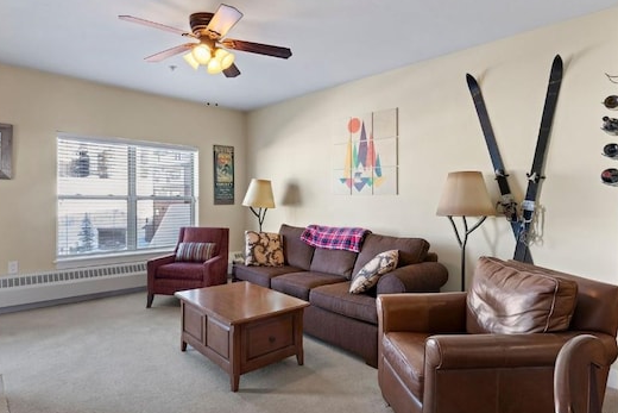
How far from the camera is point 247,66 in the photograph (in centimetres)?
375

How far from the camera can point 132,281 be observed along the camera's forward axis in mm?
4521

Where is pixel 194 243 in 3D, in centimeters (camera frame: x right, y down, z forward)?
(-137, 44, 438)

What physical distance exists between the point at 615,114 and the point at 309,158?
2.97m

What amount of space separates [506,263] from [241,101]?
13.1 feet

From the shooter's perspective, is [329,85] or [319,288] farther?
[329,85]

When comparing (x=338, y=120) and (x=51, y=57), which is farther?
(x=338, y=120)

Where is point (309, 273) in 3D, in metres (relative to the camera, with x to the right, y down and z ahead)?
(0.00, 0.68, 3.85)

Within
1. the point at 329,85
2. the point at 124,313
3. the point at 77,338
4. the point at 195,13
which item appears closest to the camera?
the point at 195,13

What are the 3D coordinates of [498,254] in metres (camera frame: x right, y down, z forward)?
(1.58, 0.40, 3.25)

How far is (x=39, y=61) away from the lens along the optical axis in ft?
11.5

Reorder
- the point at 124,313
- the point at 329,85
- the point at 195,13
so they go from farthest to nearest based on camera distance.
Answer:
the point at 329,85
the point at 124,313
the point at 195,13

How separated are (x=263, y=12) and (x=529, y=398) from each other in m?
2.71

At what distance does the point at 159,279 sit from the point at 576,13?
4315 millimetres

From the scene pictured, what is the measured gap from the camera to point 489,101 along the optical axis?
3.28 metres

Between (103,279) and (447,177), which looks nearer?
(447,177)

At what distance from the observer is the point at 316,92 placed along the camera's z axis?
15.3 feet

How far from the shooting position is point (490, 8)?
8.83 ft

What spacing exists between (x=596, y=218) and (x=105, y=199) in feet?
15.8

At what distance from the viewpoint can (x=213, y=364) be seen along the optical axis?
2.67 m

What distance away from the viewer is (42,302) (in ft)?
12.7

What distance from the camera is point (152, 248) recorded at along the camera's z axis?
488 cm

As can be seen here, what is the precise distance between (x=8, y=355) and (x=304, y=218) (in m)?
3.25
